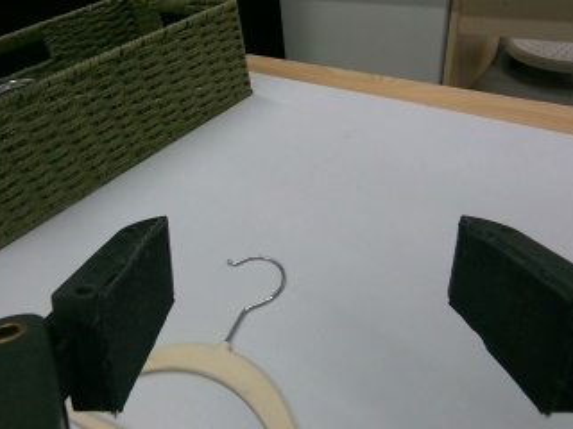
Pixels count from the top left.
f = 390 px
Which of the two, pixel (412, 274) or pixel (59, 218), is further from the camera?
Pixel (59, 218).
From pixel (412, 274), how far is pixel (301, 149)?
Approx. 0.192 metres.
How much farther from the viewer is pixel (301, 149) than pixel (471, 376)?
Approx. 0.196 metres.
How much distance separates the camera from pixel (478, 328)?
Approx. 0.090 metres.
